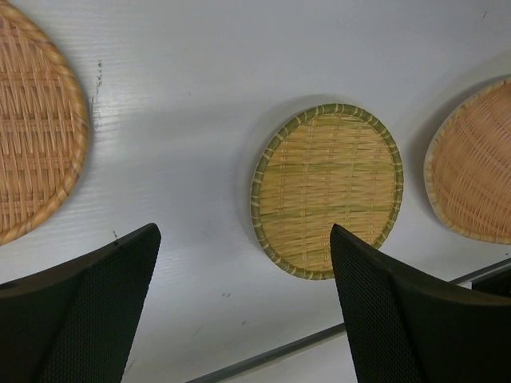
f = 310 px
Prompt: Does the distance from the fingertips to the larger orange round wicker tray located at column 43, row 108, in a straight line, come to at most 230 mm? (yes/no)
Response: Yes

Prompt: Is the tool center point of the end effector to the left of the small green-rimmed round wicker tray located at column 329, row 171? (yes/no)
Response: Yes

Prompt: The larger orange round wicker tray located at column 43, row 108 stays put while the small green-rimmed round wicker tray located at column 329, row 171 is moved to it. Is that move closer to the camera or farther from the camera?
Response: Closer

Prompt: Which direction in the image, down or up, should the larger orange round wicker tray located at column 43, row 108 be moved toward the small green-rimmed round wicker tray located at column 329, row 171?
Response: Down

